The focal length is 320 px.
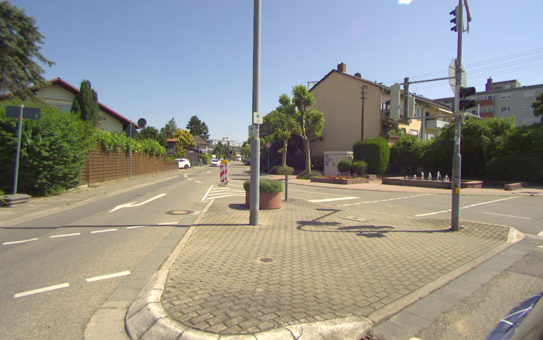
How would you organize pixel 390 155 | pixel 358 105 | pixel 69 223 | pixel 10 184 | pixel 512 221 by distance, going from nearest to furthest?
1. pixel 69 223
2. pixel 512 221
3. pixel 10 184
4. pixel 390 155
5. pixel 358 105

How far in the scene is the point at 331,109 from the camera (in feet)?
129

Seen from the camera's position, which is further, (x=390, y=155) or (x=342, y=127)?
(x=342, y=127)

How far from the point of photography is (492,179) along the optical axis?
26.1 metres

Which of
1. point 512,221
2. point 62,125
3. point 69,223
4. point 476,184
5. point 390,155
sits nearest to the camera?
point 69,223

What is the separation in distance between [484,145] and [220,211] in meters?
25.9

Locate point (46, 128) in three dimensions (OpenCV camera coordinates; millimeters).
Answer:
(-7867, -1396, 10698)

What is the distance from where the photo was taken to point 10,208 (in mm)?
8782

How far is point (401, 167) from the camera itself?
32001 mm

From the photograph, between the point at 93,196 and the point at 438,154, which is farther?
the point at 438,154

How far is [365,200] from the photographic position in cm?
1359

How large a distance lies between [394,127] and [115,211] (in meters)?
34.5

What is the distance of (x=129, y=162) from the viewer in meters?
20.4

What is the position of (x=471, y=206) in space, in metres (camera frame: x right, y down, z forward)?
(7.43, 1.29, 12.18)

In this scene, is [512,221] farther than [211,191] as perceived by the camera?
No

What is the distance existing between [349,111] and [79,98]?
27.9 meters

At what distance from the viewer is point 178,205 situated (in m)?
10.4

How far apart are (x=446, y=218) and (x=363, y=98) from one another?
25.0 metres

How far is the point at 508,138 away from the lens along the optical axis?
25.9 metres

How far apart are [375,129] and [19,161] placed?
3203 cm

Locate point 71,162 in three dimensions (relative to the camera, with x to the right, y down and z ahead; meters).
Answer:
(-8.09, -0.29, 12.49)

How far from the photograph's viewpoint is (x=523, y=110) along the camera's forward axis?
6973 cm

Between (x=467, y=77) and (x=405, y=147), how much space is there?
24.5 metres
